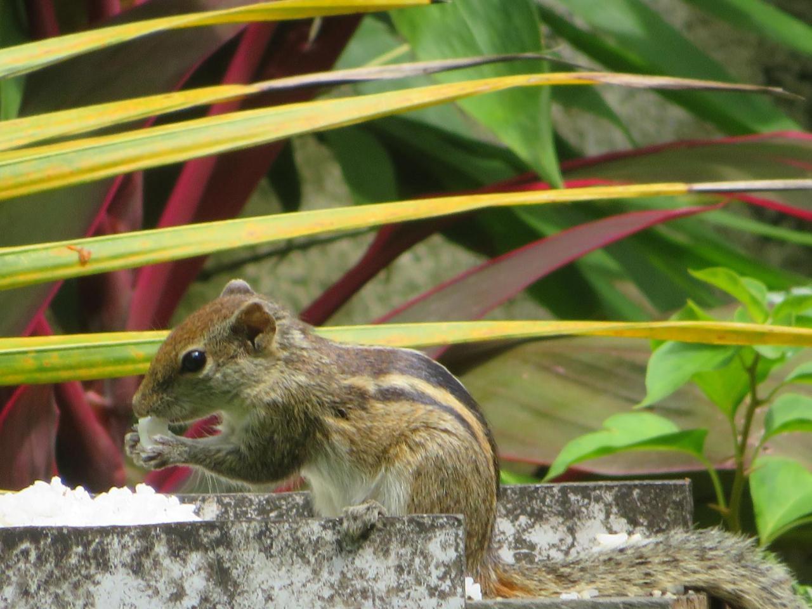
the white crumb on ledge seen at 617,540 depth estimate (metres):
0.477
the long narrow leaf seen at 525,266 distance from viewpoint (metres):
0.644
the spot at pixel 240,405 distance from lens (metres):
0.502
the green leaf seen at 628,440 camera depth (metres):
0.539
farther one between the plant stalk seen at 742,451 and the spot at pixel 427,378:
plant stalk seen at 742,451
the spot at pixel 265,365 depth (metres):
0.498
